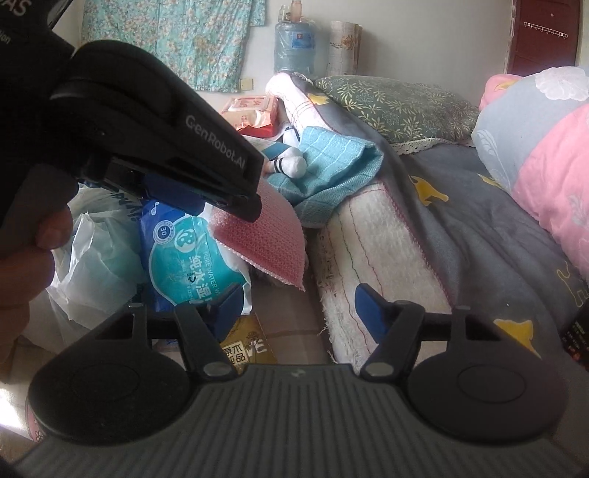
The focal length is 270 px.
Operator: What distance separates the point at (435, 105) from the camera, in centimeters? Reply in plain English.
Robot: Along the camera's viewing axis, the point at (435, 105) is 52 centimeters out.
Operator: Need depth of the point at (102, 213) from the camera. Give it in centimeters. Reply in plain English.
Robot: From the viewpoint of this photo, the point at (102, 213) is 19 centimeters away.
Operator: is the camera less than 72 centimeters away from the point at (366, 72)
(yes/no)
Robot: No
